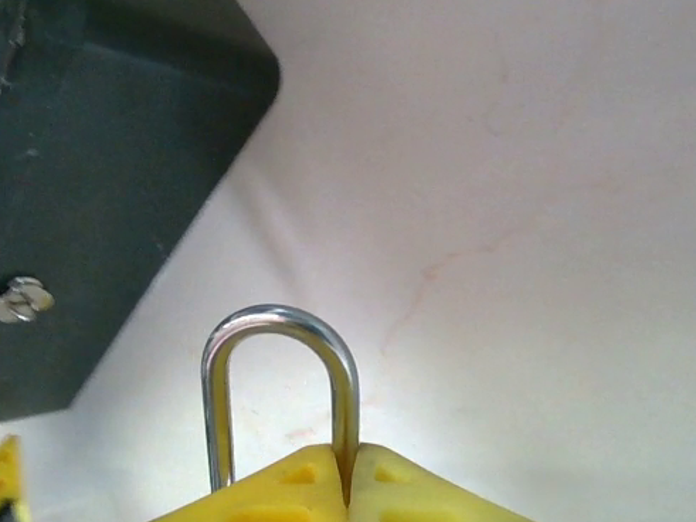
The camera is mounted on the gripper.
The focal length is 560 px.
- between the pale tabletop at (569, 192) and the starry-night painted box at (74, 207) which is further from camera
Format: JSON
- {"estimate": "starry-night painted box"}
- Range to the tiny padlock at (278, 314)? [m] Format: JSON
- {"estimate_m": 0.091}
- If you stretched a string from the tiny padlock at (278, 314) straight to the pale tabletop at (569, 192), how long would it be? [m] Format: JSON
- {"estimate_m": 0.080}
